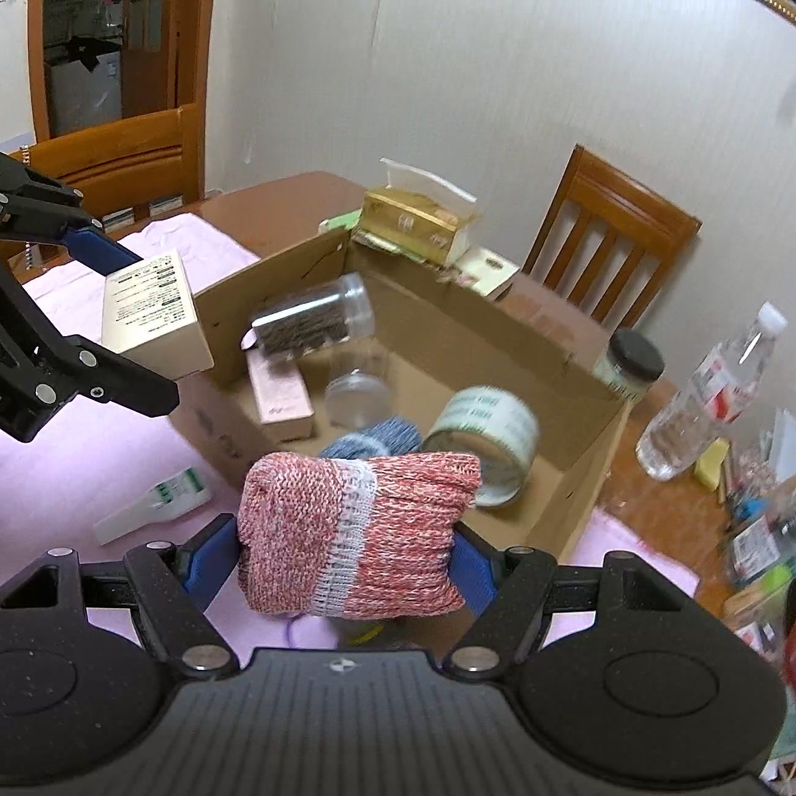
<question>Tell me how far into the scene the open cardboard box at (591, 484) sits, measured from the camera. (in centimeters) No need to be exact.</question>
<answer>about 25 centimeters</answer>
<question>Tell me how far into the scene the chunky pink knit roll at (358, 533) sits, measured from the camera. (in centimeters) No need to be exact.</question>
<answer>about 12 centimeters</answer>
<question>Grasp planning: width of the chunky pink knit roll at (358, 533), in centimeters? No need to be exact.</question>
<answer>about 6 centimeters</answer>
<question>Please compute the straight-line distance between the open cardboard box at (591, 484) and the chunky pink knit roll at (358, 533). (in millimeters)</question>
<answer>about 203 millimeters</answer>
